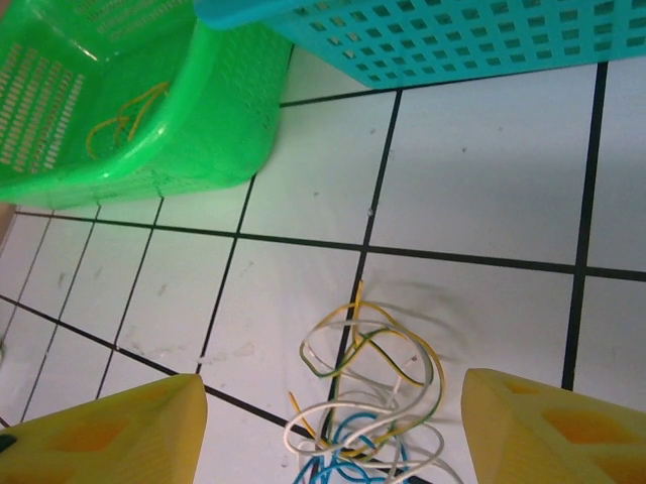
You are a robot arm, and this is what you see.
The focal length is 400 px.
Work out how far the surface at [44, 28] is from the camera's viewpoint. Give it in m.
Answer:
0.427 meters from the camera.
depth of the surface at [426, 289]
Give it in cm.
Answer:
19.2 centimeters.
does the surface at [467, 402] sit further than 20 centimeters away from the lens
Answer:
no
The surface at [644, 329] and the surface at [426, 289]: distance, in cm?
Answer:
Best guess: 8.3 centimeters.
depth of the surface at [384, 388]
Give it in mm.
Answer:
189 millimeters from the camera.
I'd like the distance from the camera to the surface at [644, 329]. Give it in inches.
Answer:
Roughly 5.7 inches from the viewpoint.
